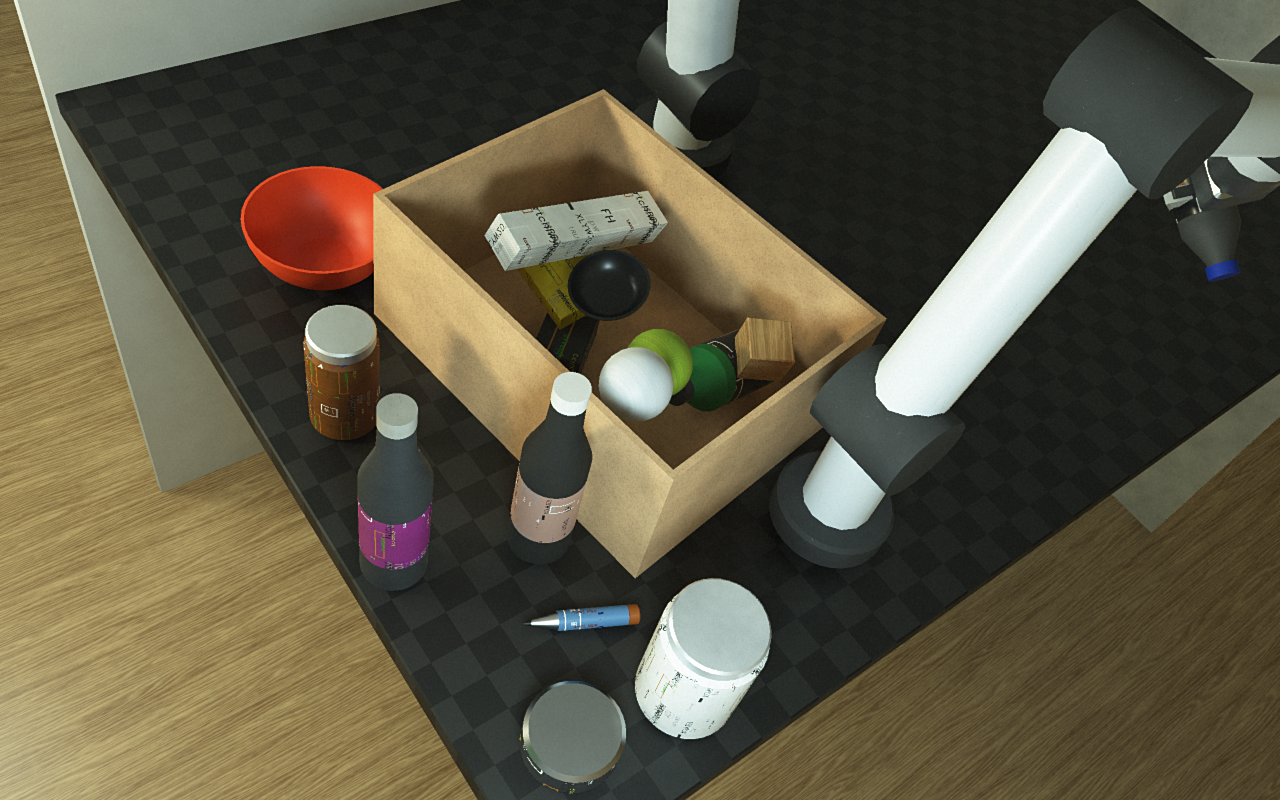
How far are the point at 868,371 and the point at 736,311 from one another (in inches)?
10.72

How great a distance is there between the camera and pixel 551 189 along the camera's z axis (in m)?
1.222

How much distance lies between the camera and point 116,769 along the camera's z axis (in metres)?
1.634

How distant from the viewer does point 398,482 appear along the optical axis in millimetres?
842

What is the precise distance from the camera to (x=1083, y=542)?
224.1 centimetres

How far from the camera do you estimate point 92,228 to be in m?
1.422

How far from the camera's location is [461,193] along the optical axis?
110.4 centimetres

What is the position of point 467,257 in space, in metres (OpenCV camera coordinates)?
(-0.189, -0.156, 1.192)

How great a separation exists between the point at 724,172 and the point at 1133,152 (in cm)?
69.8

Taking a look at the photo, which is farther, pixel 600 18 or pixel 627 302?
pixel 600 18

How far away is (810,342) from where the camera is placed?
1126 millimetres

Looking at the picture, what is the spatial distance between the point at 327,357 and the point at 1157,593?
1.866 metres

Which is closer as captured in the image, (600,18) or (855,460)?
(855,460)

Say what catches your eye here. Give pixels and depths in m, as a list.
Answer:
- bowl (313,226): 1.195 m
- bottle (552,475): 0.894 m

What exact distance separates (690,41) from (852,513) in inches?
22.24

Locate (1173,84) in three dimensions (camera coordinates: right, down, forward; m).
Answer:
(0.356, -0.211, 0.726)

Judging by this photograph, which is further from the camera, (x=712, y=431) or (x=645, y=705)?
(x=712, y=431)

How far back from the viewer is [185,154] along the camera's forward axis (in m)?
1.236
